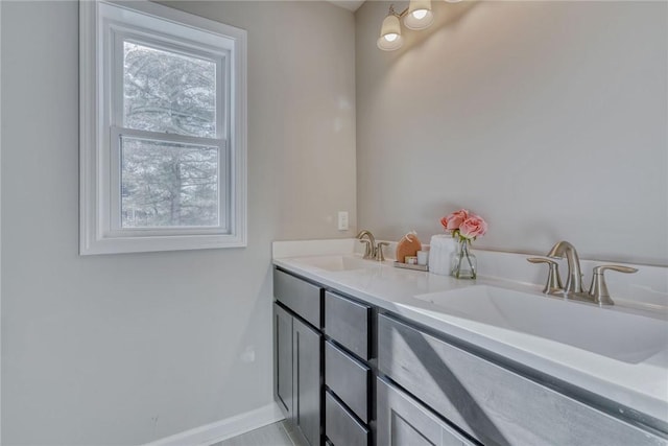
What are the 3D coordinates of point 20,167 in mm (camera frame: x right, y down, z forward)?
(-1289, -227, 1250)

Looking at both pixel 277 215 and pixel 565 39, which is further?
pixel 277 215

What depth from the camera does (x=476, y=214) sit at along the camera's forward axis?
1327 millimetres

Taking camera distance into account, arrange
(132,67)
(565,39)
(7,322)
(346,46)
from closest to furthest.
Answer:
(565,39), (7,322), (132,67), (346,46)

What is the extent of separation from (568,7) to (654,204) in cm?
70

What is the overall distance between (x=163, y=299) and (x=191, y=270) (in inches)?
7.4

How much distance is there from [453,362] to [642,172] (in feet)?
2.61

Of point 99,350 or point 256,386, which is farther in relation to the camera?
point 256,386

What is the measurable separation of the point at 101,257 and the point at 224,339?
72cm

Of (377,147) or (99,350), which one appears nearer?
(99,350)

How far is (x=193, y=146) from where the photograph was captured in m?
1.69

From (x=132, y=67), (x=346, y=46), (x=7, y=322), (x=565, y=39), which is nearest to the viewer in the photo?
(x=565, y=39)

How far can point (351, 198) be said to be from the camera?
6.89 ft

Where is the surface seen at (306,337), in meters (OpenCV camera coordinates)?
(-0.12, 0.52, 1.37)

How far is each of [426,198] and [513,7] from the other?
2.78 ft

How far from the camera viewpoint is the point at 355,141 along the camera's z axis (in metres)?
2.12

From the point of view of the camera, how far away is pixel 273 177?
181 centimetres

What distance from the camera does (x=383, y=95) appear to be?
6.14ft

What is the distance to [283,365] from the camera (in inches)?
65.1

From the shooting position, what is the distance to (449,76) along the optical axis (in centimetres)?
145

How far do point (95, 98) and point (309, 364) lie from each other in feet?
5.00

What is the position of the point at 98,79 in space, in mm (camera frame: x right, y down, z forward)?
(-1079, -655, 1394)

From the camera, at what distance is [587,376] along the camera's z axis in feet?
1.55
